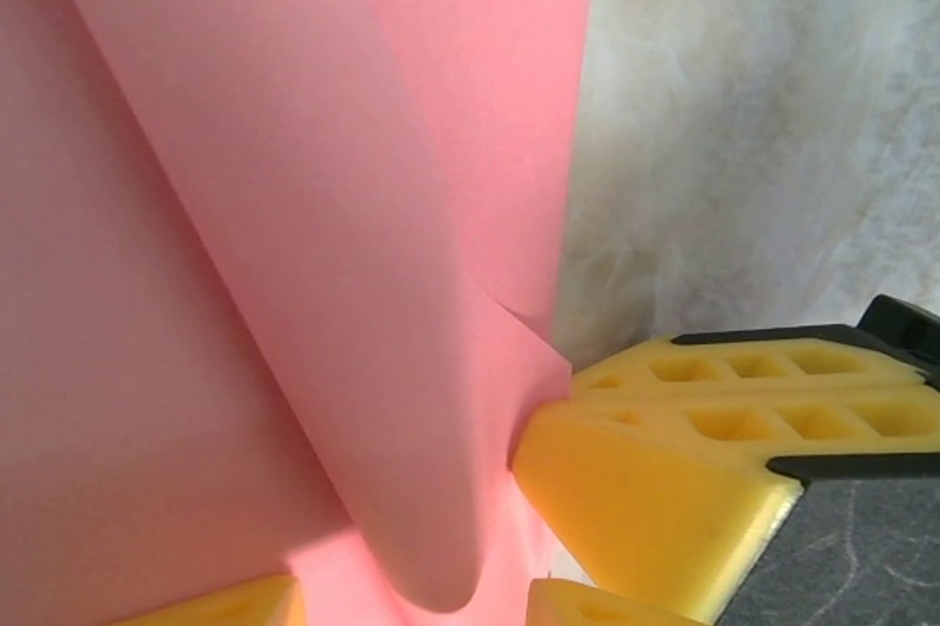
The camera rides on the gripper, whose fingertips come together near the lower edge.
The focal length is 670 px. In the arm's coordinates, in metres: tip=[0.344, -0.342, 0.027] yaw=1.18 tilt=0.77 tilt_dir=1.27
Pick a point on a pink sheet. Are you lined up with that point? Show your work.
Pink sheet: at (353, 121)
Where the gripper would land if lowered vertically: (379, 581)
Gap right in the image ≈ -0.004 m
Gap up in the image ≈ 0.064 m
Image right, in the arm's axes = (cos(yaw), sin(yaw)) = (cos(1.18), sin(1.18)) = (0.381, 0.925)
Image up, in the arm's axes = (-sin(yaw), cos(yaw)) = (-0.925, 0.381)
Move = gap right * image right + gap up * image up = -0.004 * (0.381, 0.925) + 0.064 * (-0.925, 0.381) = (-0.061, 0.021) m
Target = tip + move = (0.344, -0.342) + (-0.061, 0.021) = (0.283, -0.321) m
Distance to move = sqrt((-0.061)^2 + 0.021^2) = 0.065 m
Lined up (within 0.02 m)? 0.065 >= 0.02, so no
